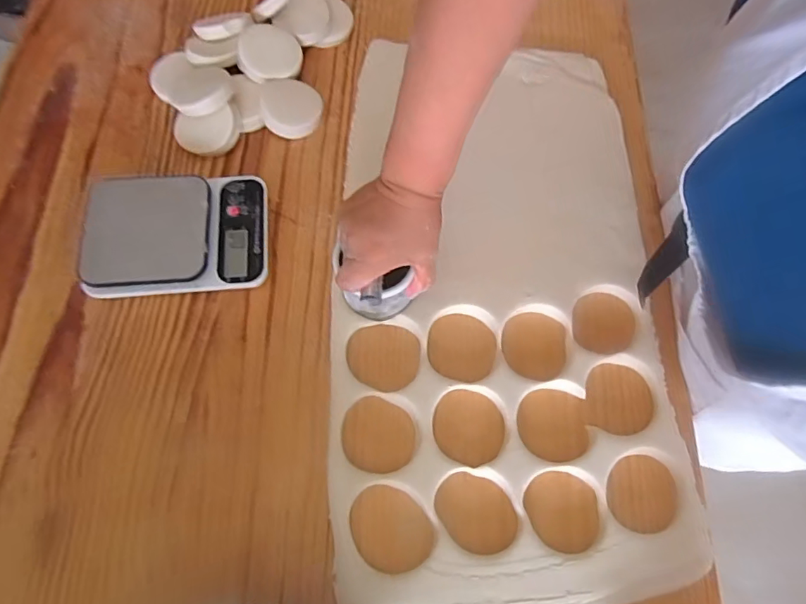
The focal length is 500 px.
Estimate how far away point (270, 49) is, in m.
0.639
